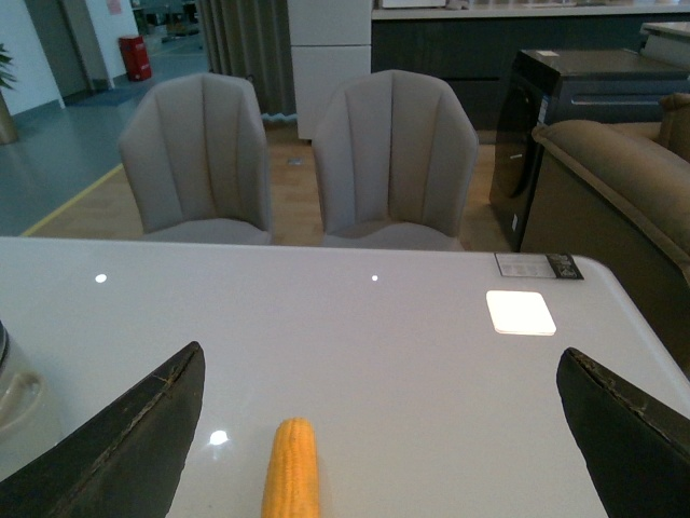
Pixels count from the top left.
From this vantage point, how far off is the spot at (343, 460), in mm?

Relative to the camera, the spot at (343, 460) sits at a depth of 441 millimetres.

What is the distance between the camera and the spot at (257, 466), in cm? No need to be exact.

From the viewpoint of this photo, the spot at (257, 466) is 43 centimetres away.

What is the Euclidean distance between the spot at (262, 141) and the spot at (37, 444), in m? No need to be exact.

A straight line from the spot at (262, 141) to the spot at (37, 444) would be 0.93 metres long.

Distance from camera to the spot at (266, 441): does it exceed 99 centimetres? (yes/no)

No.

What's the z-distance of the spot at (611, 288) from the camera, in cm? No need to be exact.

From the lens, the spot at (611, 288) is about 71 centimetres away.

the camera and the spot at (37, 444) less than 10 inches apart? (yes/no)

No.

